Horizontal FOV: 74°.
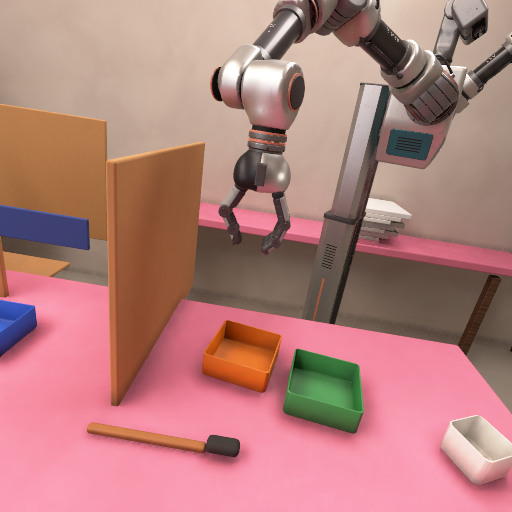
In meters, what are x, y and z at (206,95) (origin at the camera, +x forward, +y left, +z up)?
(1.978, 0.291, 0.944)

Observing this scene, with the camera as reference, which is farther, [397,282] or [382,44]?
[397,282]

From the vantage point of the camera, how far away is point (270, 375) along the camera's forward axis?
2.128 feet

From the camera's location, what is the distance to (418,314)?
2385 mm

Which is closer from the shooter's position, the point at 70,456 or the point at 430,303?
the point at 70,456

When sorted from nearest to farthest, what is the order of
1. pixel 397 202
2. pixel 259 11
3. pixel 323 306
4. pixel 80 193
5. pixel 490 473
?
1. pixel 490 473
2. pixel 80 193
3. pixel 323 306
4. pixel 259 11
5. pixel 397 202

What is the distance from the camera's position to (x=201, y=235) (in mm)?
2297

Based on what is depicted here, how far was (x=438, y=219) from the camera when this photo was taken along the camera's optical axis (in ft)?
7.000

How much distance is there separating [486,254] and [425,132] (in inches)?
57.34

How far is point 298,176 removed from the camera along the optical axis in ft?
6.905

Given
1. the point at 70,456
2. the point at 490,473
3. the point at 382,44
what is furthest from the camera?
the point at 382,44

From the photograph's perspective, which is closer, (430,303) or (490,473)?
(490,473)

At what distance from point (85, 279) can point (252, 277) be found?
119.2 cm

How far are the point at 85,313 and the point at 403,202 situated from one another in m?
1.937

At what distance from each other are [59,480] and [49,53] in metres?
2.325

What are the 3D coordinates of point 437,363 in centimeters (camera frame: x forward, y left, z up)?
(79.4, -42.9, -25.4)

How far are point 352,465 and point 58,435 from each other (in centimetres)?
44.2

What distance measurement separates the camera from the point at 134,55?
193.1cm

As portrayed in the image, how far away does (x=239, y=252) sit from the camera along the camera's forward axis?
7.614ft

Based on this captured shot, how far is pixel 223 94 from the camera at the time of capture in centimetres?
51.2

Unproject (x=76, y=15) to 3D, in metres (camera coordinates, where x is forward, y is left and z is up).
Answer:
(1.882, 1.005, 1.346)

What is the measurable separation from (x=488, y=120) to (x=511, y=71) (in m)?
0.253

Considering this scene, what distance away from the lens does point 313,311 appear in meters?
1.369
